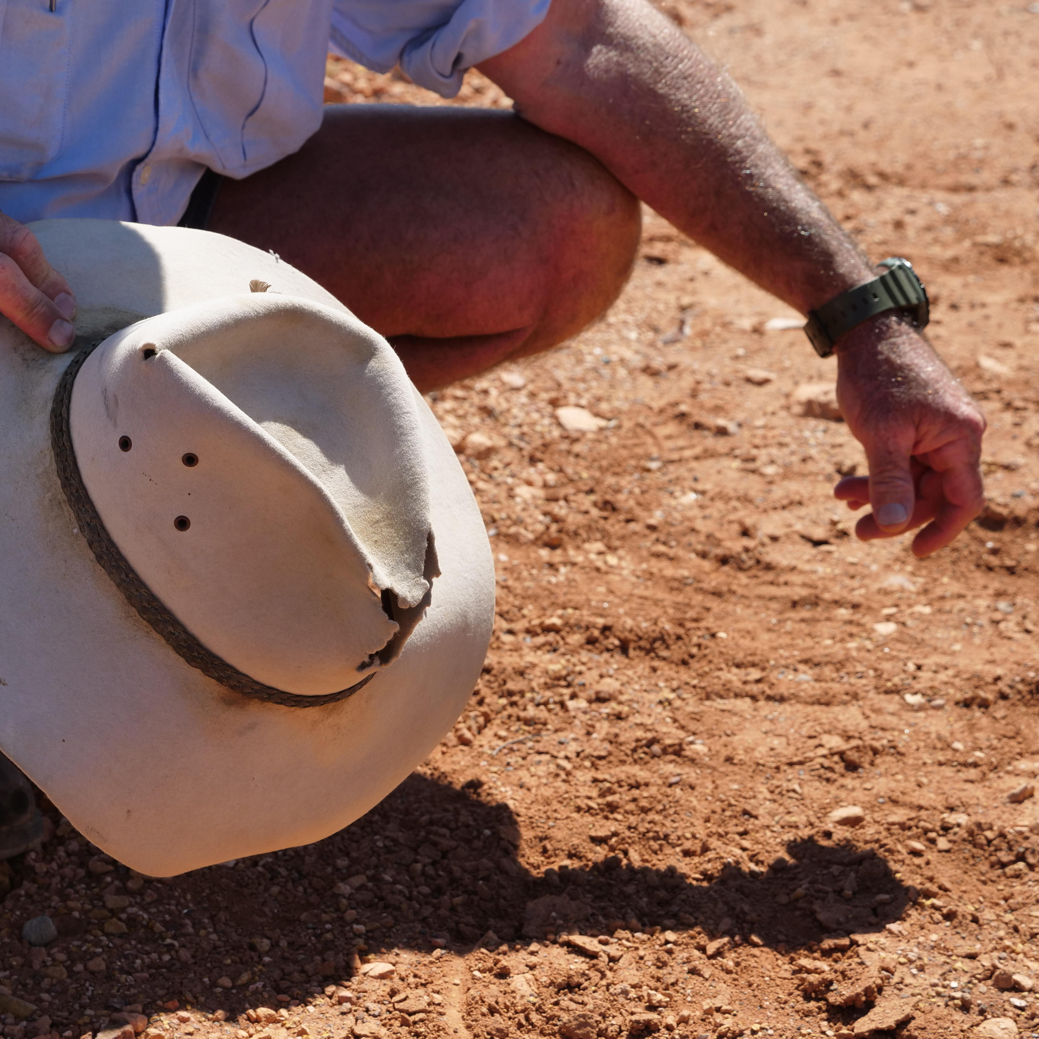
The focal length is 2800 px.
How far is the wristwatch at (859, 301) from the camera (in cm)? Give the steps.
Edges: (803, 327), (926, 292)
Actual span ≈ 7.1 cm
Apparent span = √((926 - 803)² + (327 - 292)²) = 128 px
Depth = focal length × actual span / apparent span = 2800 × 7.1 / 128 = 155.3 cm
